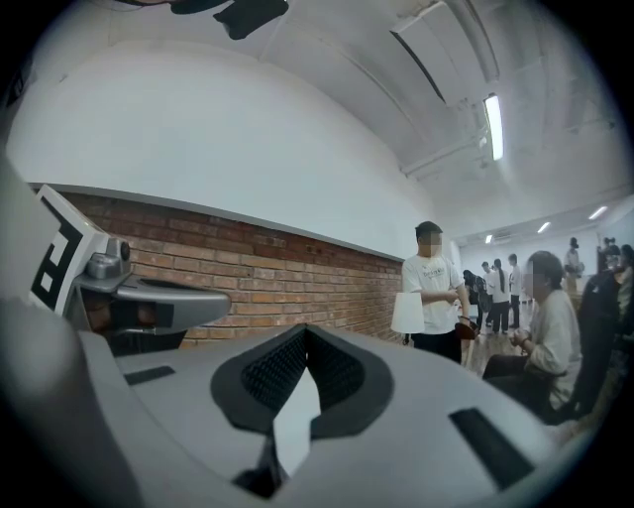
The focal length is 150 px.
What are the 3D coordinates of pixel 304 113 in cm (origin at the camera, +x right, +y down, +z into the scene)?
(-5.6, -107.0, 90.0)

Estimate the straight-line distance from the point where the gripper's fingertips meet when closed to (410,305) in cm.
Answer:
65.5

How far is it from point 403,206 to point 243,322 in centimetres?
186.9

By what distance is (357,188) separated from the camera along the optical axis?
1.053 metres

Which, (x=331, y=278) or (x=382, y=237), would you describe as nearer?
(x=331, y=278)

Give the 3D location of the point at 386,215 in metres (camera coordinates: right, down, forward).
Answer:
(0.671, -0.339, 1.243)

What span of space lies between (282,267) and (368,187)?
95.7 centimetres

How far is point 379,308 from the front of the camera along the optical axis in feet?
3.965

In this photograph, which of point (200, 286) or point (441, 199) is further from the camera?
point (441, 199)

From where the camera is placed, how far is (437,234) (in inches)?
38.33

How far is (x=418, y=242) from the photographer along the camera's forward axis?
1.068 metres

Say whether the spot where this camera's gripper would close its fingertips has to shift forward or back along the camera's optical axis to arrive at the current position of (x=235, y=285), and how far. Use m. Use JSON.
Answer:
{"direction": "forward", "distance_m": 0.534}

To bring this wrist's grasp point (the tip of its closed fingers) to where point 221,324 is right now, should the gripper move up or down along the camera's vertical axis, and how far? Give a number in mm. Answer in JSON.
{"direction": "down", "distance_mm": 266}

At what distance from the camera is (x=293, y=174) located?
0.754 metres

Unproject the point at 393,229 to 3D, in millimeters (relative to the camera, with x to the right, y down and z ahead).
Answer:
(758, -221, 1280)

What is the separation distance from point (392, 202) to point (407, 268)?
0.712 meters

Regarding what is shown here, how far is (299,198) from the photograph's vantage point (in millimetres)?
749

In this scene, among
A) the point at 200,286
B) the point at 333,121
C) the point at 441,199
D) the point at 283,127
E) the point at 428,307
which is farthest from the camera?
the point at 441,199

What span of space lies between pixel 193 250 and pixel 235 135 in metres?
0.600

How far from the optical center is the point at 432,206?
8.509 ft

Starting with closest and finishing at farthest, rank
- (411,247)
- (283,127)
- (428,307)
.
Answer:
(283,127) → (428,307) → (411,247)

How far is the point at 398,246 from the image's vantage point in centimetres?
128.6

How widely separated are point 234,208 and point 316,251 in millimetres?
529

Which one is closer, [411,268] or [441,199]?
[411,268]

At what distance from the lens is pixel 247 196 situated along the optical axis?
59.8cm

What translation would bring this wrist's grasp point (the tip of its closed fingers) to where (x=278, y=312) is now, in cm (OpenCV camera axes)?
(-16.3, 24.8, 62.8)

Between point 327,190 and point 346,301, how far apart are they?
0.736 m
